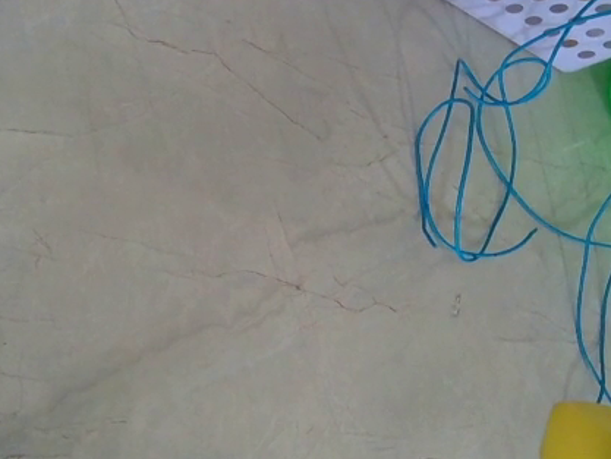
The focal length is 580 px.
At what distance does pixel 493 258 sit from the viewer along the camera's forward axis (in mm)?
303

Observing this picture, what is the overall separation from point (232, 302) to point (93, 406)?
63mm

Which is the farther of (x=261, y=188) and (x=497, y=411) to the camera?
(x=497, y=411)

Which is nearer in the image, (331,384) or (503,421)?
(331,384)

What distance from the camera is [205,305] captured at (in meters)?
0.22

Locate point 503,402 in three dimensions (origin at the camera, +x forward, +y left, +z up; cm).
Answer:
(29.1, -9.6, -8.4)

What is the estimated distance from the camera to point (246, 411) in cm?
21.9

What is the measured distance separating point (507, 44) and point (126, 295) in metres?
0.26

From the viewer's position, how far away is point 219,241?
22.4cm

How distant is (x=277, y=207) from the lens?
0.788 feet

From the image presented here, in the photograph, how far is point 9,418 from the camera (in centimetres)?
17.5

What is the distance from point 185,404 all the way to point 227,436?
21 millimetres

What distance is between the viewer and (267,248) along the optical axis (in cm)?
23.5

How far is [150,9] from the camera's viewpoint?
22.3cm

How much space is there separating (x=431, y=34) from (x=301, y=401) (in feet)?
0.65

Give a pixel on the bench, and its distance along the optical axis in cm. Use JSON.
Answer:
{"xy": [91, 232], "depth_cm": 19.8}

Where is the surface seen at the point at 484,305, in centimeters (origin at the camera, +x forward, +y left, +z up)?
(29.5, -8.8, -3.8)

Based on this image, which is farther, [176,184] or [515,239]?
[515,239]

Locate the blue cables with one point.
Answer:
(463, 178)
